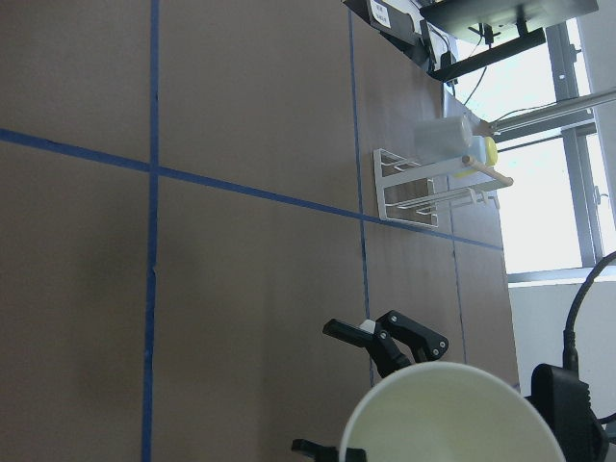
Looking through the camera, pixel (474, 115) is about 52.6 in away.
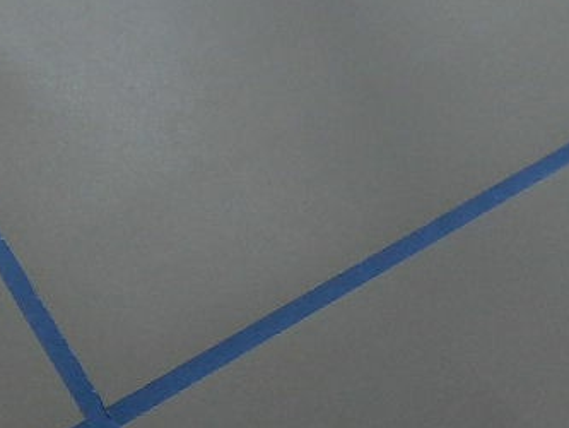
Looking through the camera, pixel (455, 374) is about 14.4 in away.
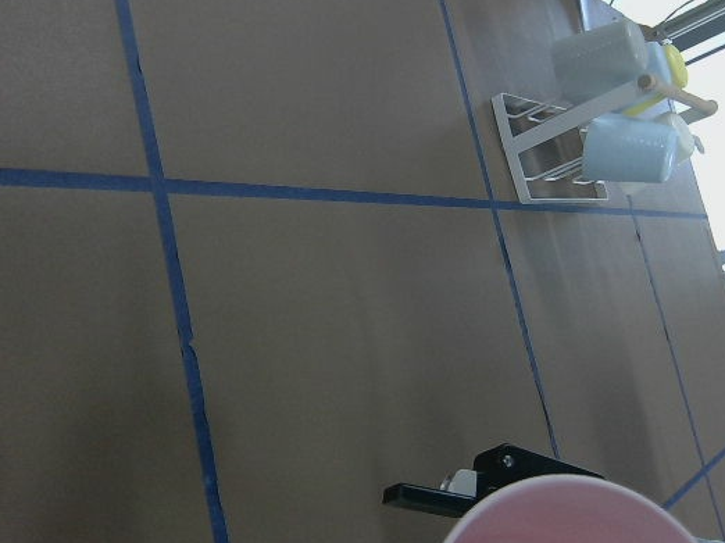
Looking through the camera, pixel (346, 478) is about 17.5 in away.
